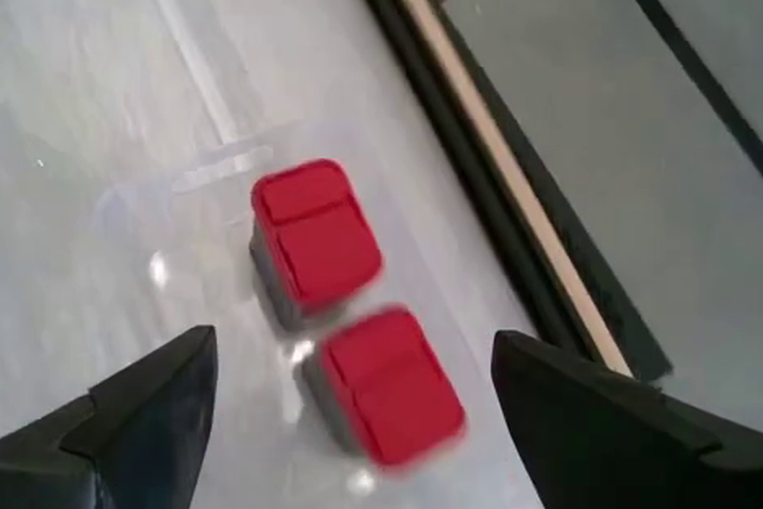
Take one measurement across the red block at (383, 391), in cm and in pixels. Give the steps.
Actual size: about 6.2 cm
Edge pixels: (349, 328), (419, 457)
Apparent size = sqrt((419 - 349)^2 + (457 - 328)^2) = 147 px
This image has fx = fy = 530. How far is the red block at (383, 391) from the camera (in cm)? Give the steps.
Distance from the camera = focal length * actual size / apparent size = 530 * 6.2 / 147 = 22.4 cm
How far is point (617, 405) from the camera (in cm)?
7.0
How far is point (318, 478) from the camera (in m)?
0.297
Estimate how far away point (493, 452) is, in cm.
31.1
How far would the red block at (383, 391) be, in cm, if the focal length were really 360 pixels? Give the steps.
Distance from the camera = focal length * actual size / apparent size = 360 * 6.2 / 147 = 15.2 cm
